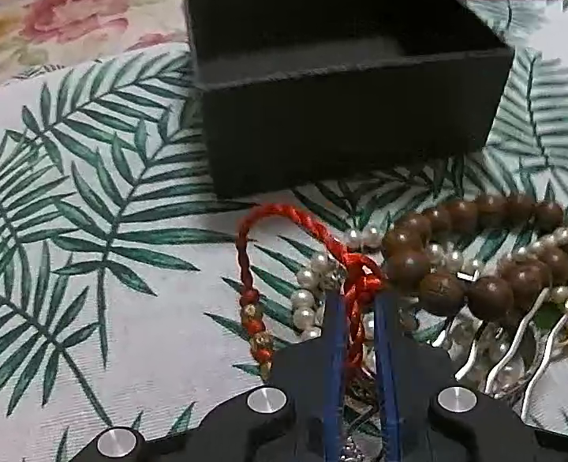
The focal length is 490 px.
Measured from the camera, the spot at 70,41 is 86.7 cm away.
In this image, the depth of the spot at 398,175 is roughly 20.9 cm.
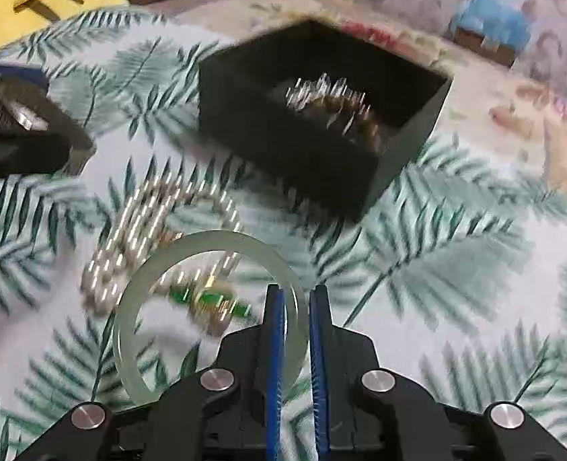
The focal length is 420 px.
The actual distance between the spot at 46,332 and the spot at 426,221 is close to 22.4 cm.
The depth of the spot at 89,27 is 38.3 cm.
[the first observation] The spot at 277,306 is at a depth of 17.1 cm.
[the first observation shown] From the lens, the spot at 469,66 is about 17.3 cm away.
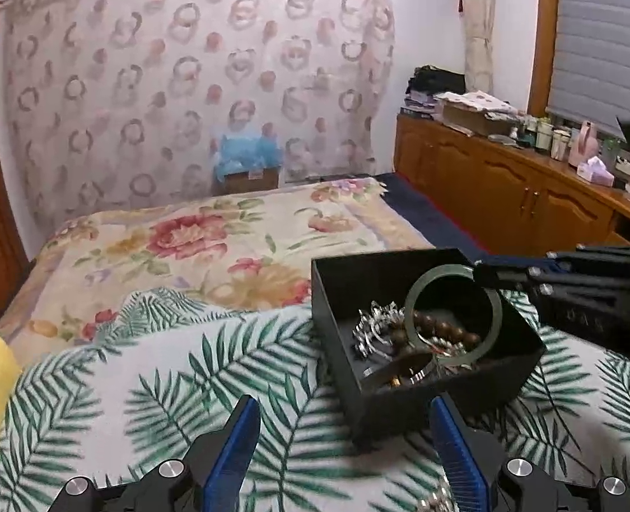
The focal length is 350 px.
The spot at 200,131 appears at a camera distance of 181.9 cm.
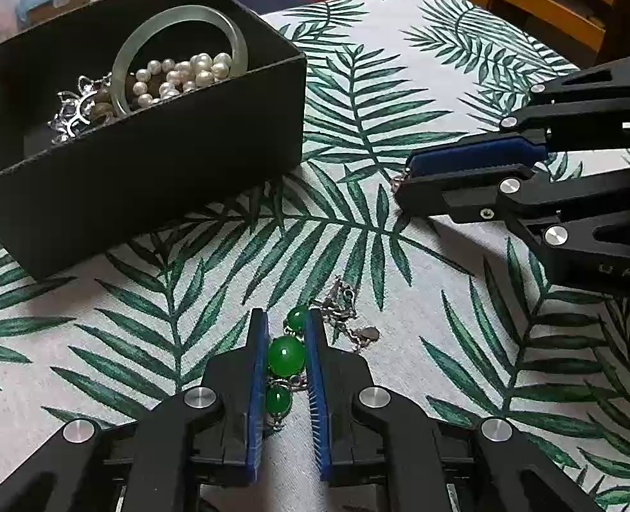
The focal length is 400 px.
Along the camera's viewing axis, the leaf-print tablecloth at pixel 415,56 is 23.7 cm out.
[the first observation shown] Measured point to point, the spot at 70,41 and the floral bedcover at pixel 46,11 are 20.8 cm apart.
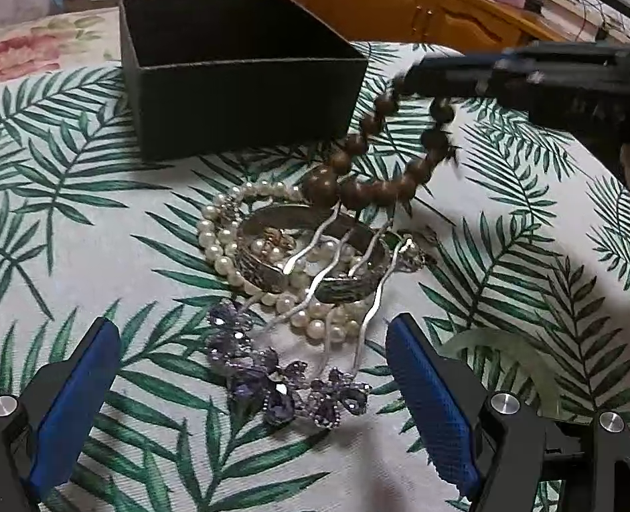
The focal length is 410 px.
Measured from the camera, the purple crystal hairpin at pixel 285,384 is 13.1 cm away.
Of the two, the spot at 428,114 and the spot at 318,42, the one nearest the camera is the spot at 318,42.
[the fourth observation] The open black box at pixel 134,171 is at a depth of 12.3 cm.
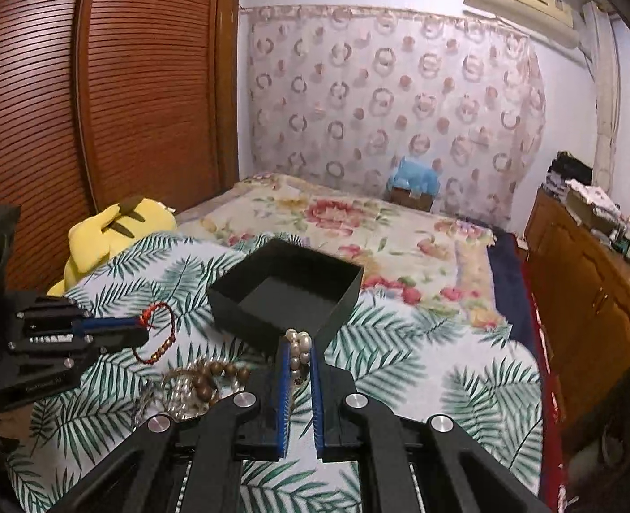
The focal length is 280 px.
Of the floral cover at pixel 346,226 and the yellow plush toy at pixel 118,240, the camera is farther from the floral cover.
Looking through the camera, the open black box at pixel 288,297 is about 35.1 cm away.
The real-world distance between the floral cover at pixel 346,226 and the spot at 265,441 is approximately 112.2 cm.
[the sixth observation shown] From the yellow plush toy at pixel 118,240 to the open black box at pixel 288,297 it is 58.3 cm.
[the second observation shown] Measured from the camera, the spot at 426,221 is 25.0 cm away.
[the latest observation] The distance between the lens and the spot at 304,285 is 36.3 cm.
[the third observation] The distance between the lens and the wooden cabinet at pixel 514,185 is 136.2 cm.
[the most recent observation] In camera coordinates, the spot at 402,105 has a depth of 172.3 cm.
